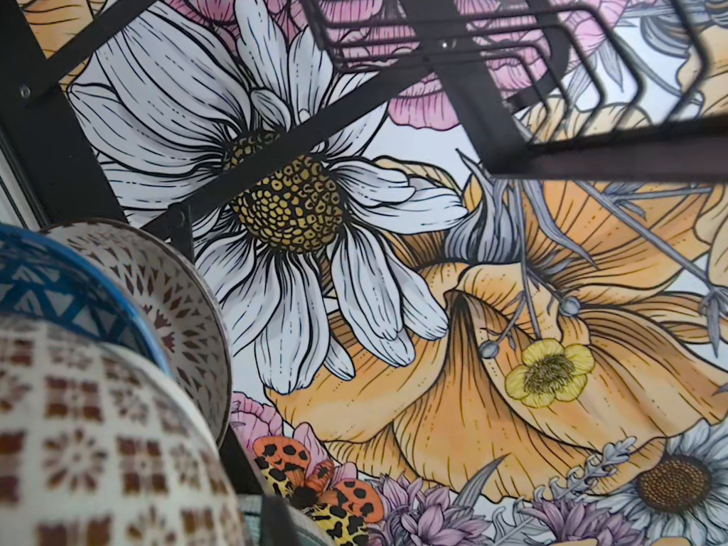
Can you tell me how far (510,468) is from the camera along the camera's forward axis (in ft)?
1.539

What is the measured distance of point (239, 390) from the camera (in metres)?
0.424

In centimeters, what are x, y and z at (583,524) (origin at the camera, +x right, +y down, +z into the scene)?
(18.1, 20.5, 49.5)

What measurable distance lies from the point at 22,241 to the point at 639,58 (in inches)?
15.23

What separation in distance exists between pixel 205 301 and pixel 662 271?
14.19 inches

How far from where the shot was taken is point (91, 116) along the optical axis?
330mm

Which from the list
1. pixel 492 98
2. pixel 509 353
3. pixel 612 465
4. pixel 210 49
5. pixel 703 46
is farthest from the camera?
pixel 612 465

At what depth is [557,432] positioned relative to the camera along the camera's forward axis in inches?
18.10

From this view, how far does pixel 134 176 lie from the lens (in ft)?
1.145

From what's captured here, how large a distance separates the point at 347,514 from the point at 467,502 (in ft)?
0.356

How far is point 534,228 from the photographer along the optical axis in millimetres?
397

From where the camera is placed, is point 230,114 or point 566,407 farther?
point 566,407

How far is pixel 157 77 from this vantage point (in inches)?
12.85

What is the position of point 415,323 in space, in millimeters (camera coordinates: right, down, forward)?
(36, 38, 414)

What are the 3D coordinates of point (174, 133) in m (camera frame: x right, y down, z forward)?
(-0.146, -0.101, 0.341)

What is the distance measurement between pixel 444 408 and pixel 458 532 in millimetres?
128

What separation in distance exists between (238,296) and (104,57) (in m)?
0.206

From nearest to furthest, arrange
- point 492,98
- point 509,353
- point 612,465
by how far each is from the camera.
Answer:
point 492,98
point 509,353
point 612,465

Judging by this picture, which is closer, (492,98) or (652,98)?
(492,98)

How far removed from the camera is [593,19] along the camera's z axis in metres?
0.353

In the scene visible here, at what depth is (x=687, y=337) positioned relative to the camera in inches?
17.30

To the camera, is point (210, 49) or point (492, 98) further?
point (210, 49)

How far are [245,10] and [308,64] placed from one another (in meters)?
0.057
